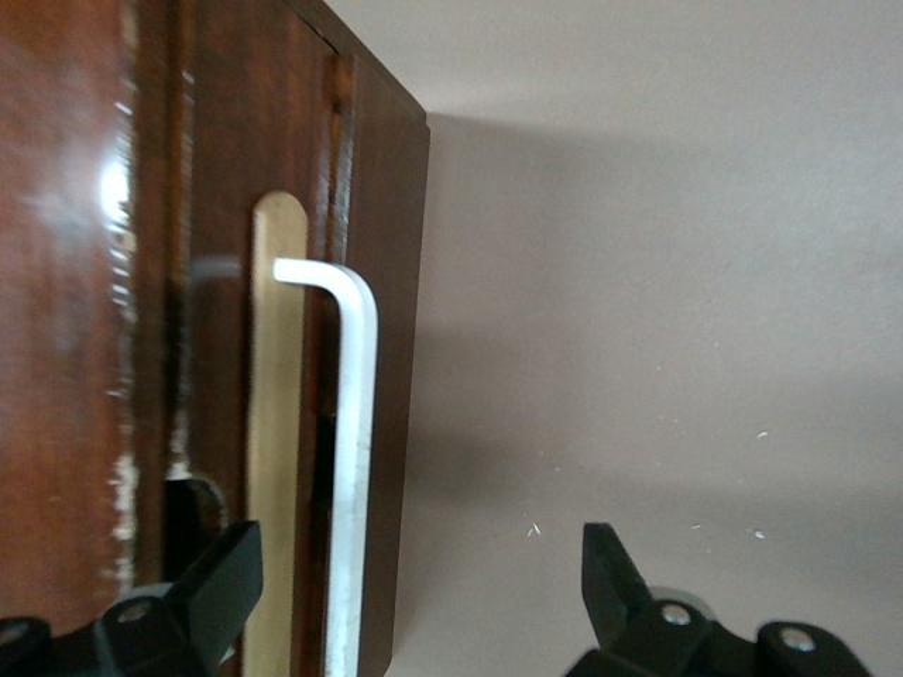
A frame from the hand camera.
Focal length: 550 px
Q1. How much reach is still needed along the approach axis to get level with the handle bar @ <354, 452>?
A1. 0.009 m

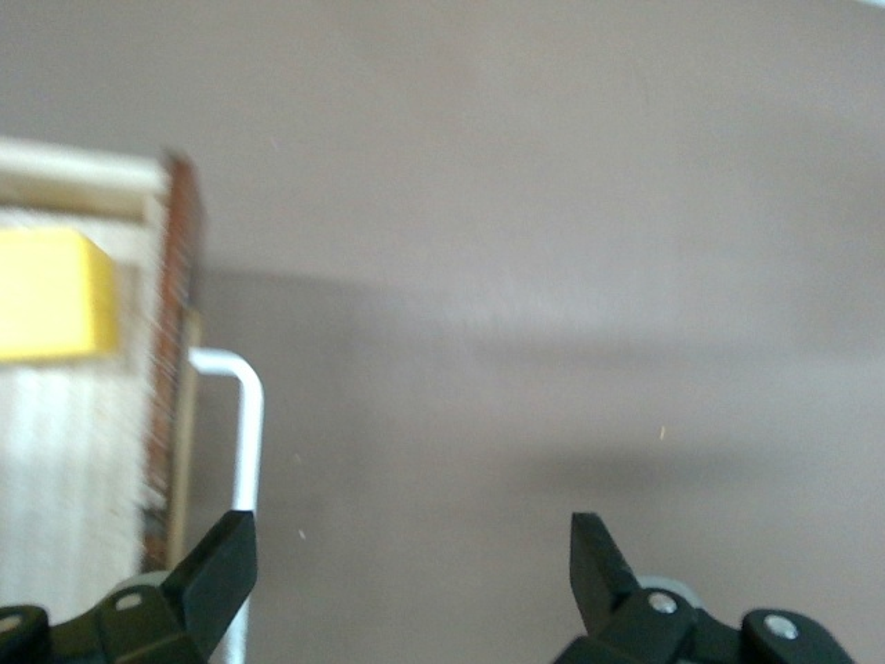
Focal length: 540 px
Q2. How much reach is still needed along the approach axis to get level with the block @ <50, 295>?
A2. 0.106 m

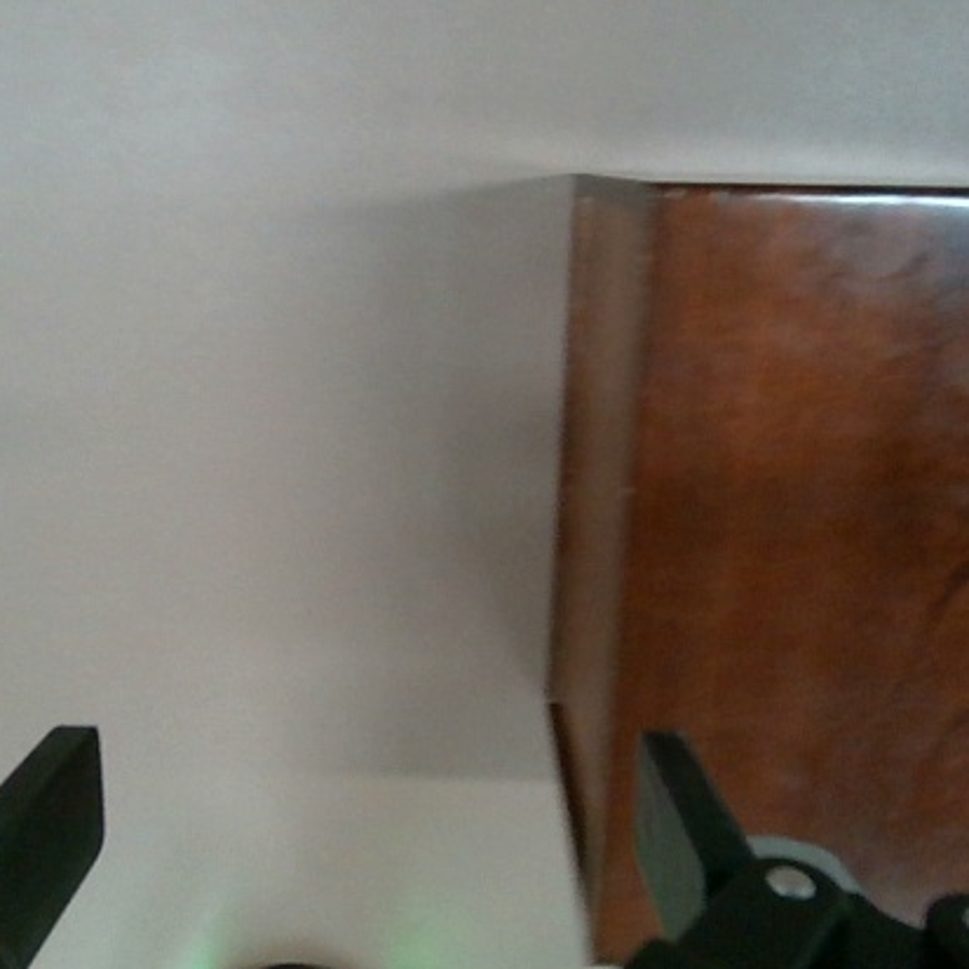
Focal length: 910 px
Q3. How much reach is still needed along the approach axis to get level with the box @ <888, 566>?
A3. 0.187 m

